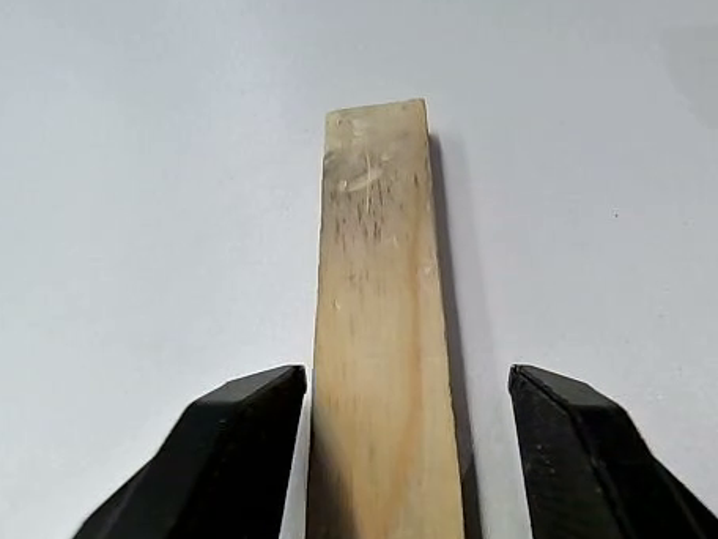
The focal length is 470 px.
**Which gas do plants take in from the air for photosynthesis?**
Carbon dioxide

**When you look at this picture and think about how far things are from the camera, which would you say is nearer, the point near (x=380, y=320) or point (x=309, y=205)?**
the point near (x=380, y=320)

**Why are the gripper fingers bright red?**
They aren't red; they're black.

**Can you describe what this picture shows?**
A straight piece of pale wood with some dark marks near its far end lies on a plain whitish surface, between two black gripper fingers.

